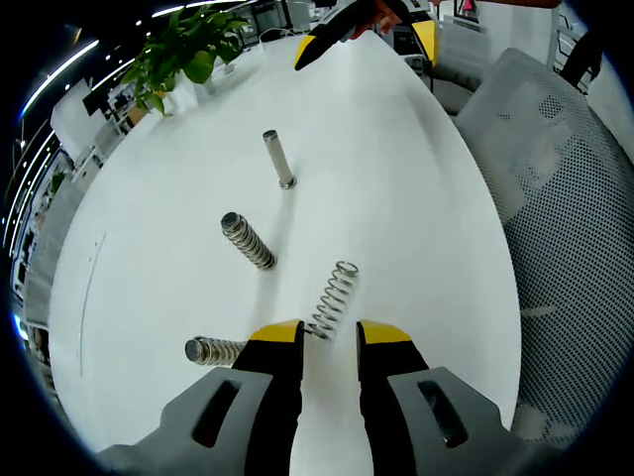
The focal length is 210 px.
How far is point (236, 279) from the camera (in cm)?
15.2
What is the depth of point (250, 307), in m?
0.14
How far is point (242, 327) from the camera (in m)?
0.13
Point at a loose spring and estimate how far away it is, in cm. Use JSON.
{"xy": [332, 297], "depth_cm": 13.7}
